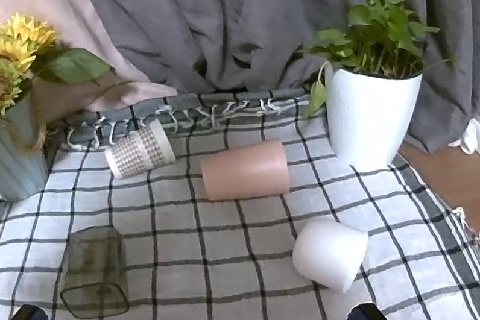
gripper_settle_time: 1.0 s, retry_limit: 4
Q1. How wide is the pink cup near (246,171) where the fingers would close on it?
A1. About 2.7 in

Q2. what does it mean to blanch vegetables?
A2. Boil briefly, then chill in ice water.

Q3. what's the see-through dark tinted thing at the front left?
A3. It looks like a smoky transparent cup lying on its side.

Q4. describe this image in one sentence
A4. Several cups lie tipped over on a black and white checked cloth, with a leafy plant in a white pot and yellow flowers in a vase behind them.

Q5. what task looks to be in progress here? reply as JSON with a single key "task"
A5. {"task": "probably picking up or rearranging the tipped-over cups on the cloth"}

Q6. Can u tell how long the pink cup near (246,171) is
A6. About 4.2 in

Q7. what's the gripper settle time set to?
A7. 1.0 s

